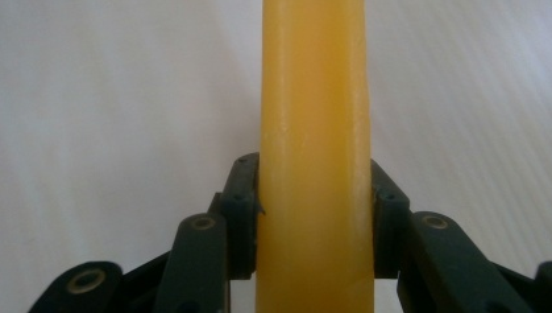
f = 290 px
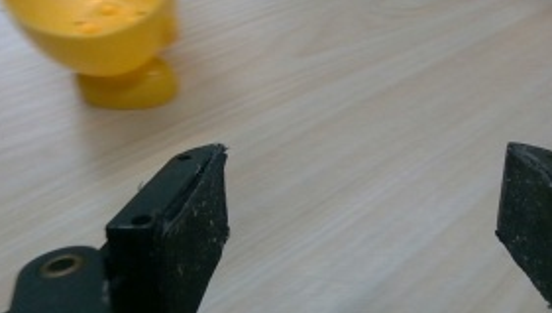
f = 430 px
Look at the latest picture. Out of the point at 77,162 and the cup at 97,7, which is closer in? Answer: The point at 77,162
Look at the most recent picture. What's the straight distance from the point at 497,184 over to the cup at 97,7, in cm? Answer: ~22.6 centimeters
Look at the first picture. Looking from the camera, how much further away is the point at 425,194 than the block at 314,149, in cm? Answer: ~11.2 centimeters
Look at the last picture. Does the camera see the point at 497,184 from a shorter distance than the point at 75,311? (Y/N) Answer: N
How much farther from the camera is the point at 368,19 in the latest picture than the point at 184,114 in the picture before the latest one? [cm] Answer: 11.6 centimeters
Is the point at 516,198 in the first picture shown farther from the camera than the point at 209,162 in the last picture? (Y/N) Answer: Y
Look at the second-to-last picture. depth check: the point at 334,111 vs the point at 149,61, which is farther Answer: The point at 149,61
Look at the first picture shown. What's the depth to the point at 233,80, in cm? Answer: ~18.5 centimeters
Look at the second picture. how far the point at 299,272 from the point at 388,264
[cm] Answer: ~3.5 centimeters
